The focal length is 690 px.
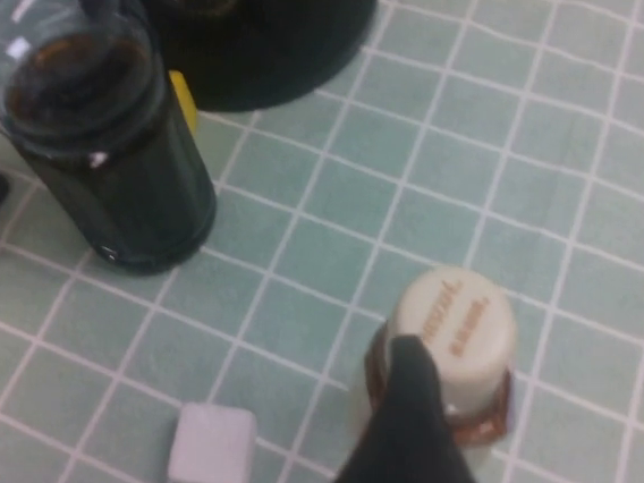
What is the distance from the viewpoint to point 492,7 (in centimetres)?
44.5

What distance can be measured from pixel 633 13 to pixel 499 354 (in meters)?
0.352

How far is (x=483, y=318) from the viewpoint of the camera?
0.179 m

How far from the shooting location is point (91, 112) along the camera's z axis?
0.841 feet

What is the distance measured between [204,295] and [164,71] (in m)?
0.128

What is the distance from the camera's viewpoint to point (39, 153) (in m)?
0.270

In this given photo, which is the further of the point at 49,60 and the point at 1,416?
the point at 1,416

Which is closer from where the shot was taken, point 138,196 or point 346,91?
point 138,196

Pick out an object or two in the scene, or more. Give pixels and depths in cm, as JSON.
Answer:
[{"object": "small bottle", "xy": [456, 327], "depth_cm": 17.8}]

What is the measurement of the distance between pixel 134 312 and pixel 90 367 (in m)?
0.035

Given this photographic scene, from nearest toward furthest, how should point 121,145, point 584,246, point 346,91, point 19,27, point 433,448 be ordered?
1. point 433,448
2. point 19,27
3. point 121,145
4. point 584,246
5. point 346,91

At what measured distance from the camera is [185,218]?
0.343 meters

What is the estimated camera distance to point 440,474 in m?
0.073

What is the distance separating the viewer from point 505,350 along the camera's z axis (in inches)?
6.98

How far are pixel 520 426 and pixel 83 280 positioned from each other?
23.8cm

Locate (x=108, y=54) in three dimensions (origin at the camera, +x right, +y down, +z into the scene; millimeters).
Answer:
(-75, -66, 248)

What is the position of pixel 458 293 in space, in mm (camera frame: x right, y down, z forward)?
(36, 14, 182)

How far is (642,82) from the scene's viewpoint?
0.420 meters
